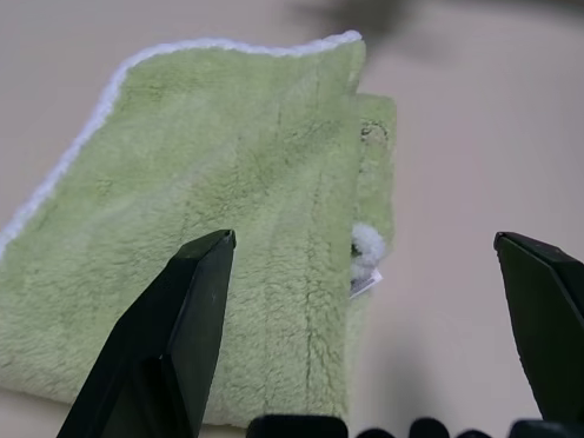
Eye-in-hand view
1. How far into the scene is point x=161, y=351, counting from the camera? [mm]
Approx. 78 mm.
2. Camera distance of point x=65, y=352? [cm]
Approx. 16.8 cm.
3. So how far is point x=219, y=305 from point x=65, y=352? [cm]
Approx. 8.5 cm.
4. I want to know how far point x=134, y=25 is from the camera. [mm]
Approx. 363 mm.
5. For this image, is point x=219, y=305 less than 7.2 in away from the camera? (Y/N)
Y.
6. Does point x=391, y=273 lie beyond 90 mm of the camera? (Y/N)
Y.
